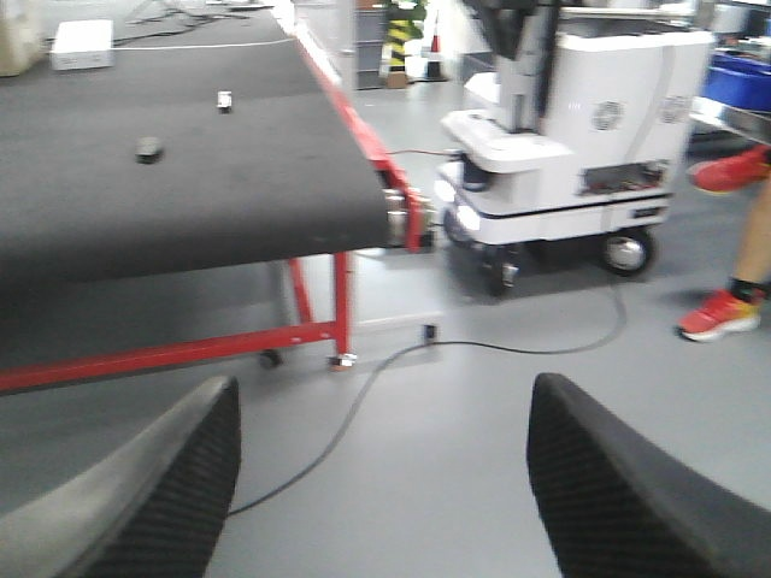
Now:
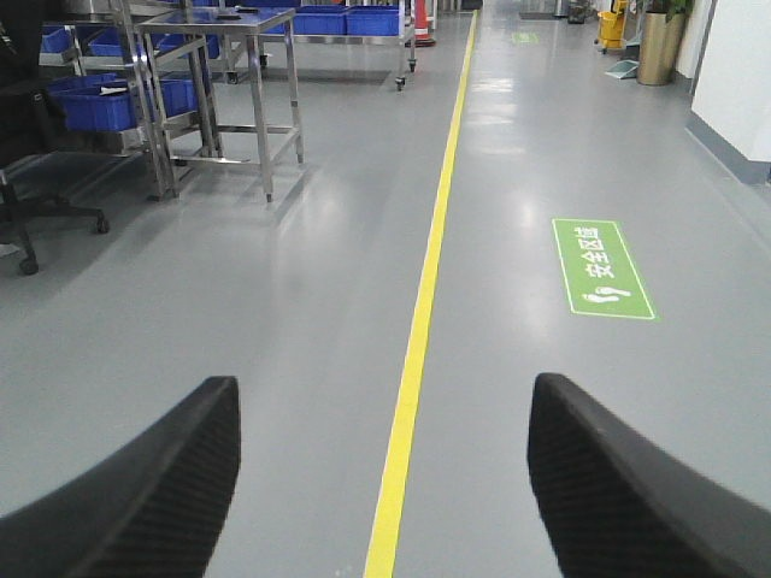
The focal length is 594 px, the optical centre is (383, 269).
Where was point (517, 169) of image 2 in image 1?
hidden
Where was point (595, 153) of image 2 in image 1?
hidden
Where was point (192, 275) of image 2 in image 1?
hidden
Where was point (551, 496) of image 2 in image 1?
on the gripper
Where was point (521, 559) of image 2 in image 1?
[530, 559]
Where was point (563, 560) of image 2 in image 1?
on the gripper
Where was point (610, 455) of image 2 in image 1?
on the gripper
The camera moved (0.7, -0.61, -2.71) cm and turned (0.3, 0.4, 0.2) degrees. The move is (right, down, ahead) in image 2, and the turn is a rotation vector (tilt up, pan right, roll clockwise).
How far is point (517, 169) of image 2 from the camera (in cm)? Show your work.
Match in image 1: hidden, so can't triangulate
Depth ≈ 318.7 cm
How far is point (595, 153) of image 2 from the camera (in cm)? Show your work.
Match in image 1: hidden, so can't triangulate
Depth ≈ 338.2 cm
